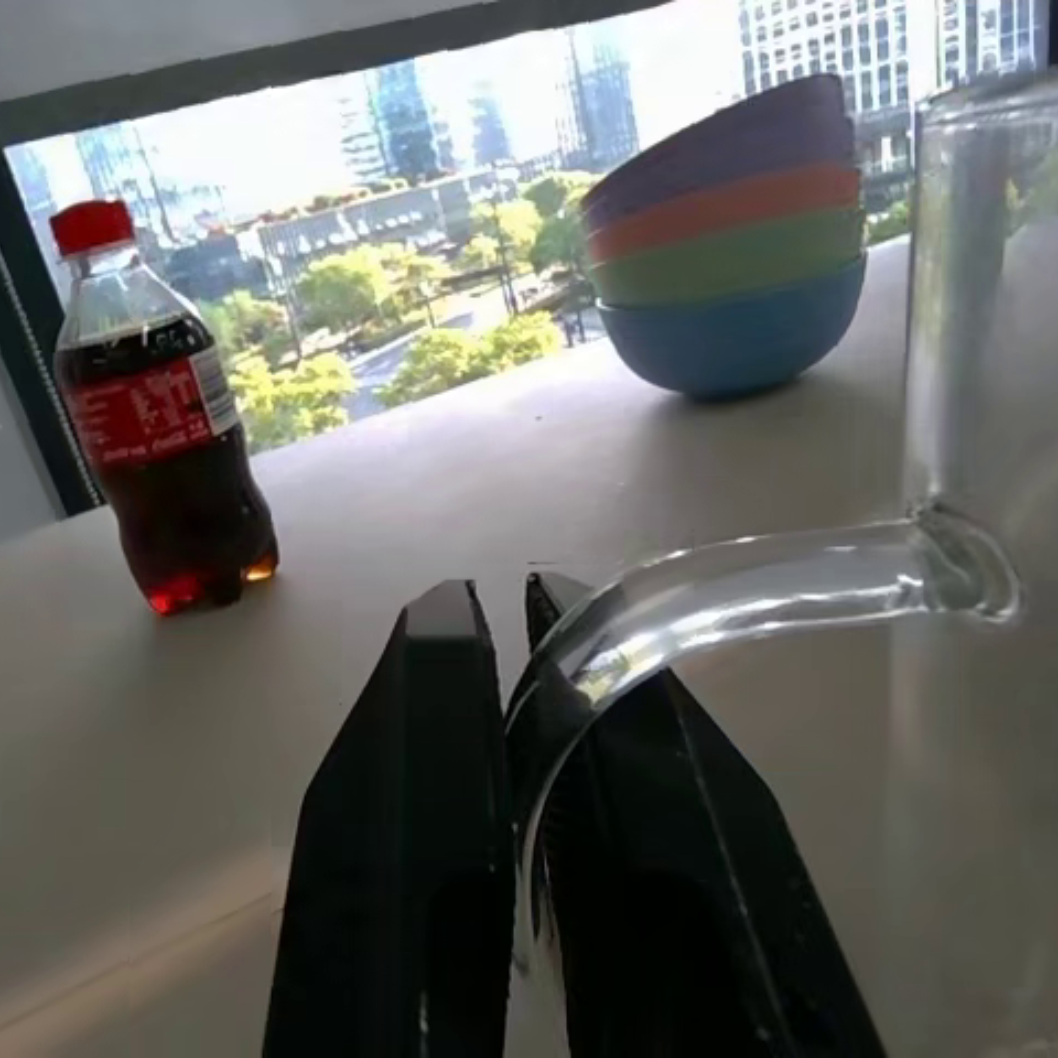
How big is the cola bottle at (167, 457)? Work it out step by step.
Actual size ≈ 14.9 cm
Opposite edges: (83, 204), (216, 603)
Size in the image = sqrt((216 - 83)^2 + (603 - 204)^2) = 421 px
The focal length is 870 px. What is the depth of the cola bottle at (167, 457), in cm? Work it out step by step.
Depth = focal length * actual size / size in the image = 870 * 14.9 / 421 = 30.8 cm
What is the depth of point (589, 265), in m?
0.424
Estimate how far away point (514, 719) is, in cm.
7.7
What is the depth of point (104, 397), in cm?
30.0
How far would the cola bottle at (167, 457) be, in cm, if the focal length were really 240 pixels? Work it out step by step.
Depth = focal length * actual size / size in the image = 240 * 14.9 / 421 = 8.5 cm
